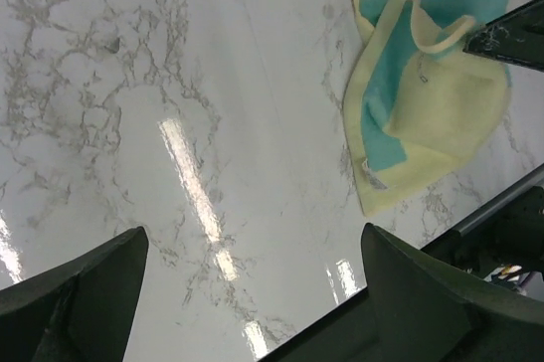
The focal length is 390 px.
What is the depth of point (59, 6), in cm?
25.3
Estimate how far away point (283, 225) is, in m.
0.361
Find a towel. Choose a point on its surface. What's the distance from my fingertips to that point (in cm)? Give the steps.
Where the fingertips would meet: pixel (252, 235), depth ≈ 14.9 cm
Towel: pixel (424, 100), depth ≈ 34.2 cm
Forward = object depth − fingertip depth = 34.2 − 14.9 = 19.3 cm
Right of the fingertips ≈ 14.9 cm
Down from the fingertips ≈ -9.4 cm
Total distance = √(forward² + right² + down²) = √(19.3² + 14.9² + (-9.4)²) = 26.1 cm
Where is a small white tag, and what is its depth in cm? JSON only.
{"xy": [373, 179], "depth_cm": 40.4}
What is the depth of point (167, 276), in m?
0.315
